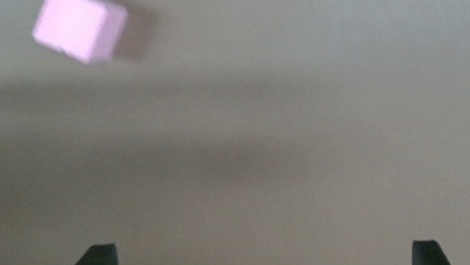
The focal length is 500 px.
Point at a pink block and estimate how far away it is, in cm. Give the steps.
Location: (80, 25)
Endpoints: (40, 10), (117, 39)
Apparent size = √((117 − 40)² + (39 − 10)²) = 82 px
Physical size ≈ 8.2 cm
Depth = focal length × physical size / apparent size = 500 × 8.2 / 82 = 50.0 cm
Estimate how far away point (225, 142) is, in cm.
57.8
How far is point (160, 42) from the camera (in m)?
0.570
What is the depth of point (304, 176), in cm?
57.7
